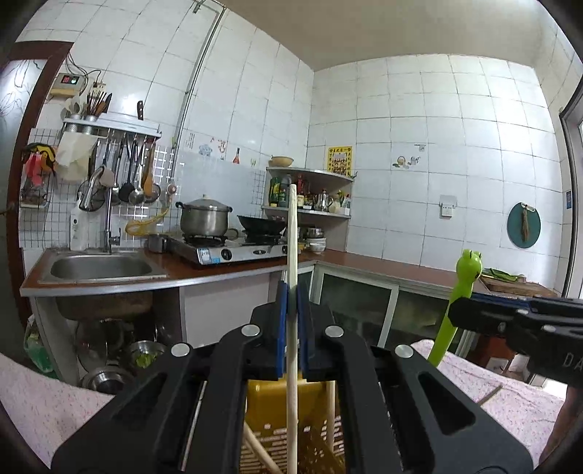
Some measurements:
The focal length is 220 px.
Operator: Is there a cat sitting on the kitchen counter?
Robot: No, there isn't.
Operator: Please give distance of the upright chopstick at (292,255) from the point at (249,116). In feet, please.
Robot: 5.7 ft
Operator: Camera-to-upright chopstick at (292,255) range in feet?
Robot: 0.5 ft
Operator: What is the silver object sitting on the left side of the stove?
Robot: It is a metal cooking pot with a lid.
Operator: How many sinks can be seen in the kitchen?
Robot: There is one sink.
